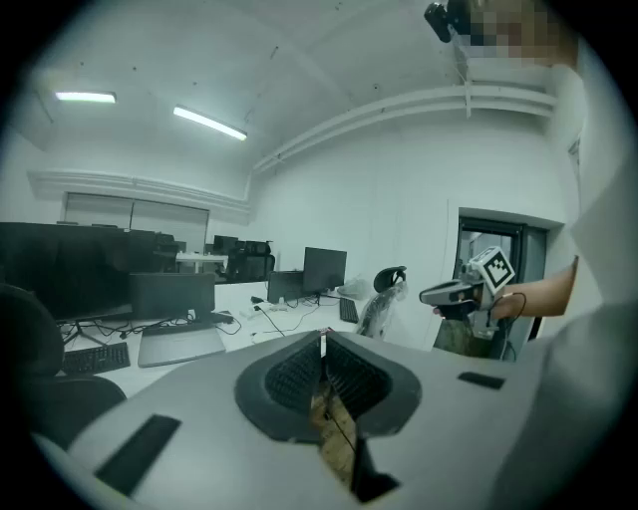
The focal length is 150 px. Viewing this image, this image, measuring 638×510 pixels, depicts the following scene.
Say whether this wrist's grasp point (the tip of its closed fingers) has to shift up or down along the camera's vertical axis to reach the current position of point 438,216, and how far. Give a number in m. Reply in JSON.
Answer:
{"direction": "up", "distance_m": 0.436}

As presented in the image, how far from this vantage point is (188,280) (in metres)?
0.645

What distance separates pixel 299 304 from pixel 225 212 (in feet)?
11.012

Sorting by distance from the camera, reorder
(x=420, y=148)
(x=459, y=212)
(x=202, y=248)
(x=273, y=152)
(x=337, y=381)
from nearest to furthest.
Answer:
(x=337, y=381) → (x=459, y=212) → (x=420, y=148) → (x=273, y=152) → (x=202, y=248)

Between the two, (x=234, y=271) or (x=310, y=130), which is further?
(x=234, y=271)

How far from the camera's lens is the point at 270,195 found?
3.175 meters

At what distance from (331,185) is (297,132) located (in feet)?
4.532

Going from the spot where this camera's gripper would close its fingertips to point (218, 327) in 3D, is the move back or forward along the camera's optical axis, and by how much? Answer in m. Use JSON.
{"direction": "forward", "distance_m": 0.554}

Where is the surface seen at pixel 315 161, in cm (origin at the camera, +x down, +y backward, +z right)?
(-161.7, -233.7, -9.4)

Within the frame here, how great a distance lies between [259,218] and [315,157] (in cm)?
192.5

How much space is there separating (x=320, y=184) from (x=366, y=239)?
1185 mm

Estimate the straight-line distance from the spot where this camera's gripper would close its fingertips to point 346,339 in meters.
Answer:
0.018

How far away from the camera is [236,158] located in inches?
115.30

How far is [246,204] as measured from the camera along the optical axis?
336.9 cm

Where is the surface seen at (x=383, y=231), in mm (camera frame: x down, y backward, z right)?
(-270, -1601, 698)

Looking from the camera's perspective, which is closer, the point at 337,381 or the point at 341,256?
the point at 337,381

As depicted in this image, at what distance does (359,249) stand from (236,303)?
1407 millimetres

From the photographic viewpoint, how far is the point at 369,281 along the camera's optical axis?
154.2 centimetres

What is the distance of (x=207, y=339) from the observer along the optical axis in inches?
20.68

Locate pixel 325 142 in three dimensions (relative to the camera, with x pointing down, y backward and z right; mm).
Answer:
(-1934, -2218, 77)

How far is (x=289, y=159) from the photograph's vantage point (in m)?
2.838

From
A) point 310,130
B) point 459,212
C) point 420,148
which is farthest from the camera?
point 310,130

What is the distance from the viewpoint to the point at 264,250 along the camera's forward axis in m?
1.844

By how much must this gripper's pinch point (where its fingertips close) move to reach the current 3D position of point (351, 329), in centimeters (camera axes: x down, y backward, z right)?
(41.5, -77.7, 18.5)

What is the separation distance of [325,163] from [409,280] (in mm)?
2079

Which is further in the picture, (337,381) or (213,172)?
(213,172)

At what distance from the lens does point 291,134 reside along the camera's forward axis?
92.56 inches
